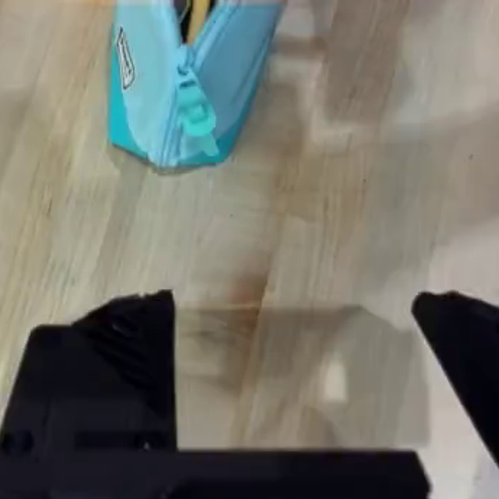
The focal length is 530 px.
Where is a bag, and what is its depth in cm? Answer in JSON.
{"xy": [182, 86], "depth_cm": 26.0}
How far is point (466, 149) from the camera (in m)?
0.327
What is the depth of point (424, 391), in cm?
30.4
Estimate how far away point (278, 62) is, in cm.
34.7
